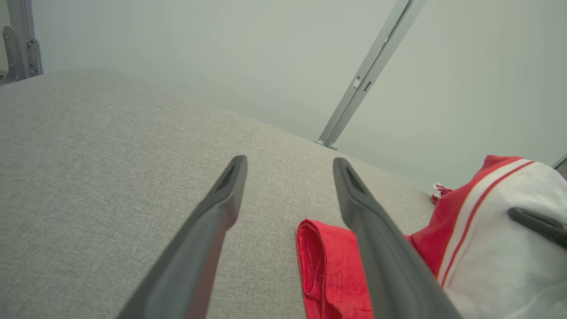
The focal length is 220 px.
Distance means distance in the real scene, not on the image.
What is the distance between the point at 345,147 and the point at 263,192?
576 mm

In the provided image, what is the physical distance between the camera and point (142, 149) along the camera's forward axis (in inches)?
9.99

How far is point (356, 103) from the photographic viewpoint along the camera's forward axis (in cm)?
69.8

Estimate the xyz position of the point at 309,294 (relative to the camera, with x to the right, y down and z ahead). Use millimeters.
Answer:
(24, 130, 196)

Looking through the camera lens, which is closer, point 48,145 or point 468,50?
point 48,145

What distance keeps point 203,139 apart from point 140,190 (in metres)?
0.119

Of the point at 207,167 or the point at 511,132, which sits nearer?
the point at 207,167

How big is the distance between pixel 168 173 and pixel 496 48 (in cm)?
90.5

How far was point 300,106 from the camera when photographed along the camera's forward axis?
0.704m

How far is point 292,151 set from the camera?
0.390 meters

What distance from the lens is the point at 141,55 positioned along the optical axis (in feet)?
1.946

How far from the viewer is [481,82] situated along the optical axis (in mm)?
659

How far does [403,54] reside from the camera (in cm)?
62.0

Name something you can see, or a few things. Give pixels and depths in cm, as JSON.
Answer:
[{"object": "red hem", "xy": [323, 266], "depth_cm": 21.1}]

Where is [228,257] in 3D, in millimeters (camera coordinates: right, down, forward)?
(-51, 96, 198)

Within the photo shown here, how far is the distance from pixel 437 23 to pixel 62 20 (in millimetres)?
1011

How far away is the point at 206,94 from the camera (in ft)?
2.201

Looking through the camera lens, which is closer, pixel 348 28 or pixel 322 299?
pixel 322 299
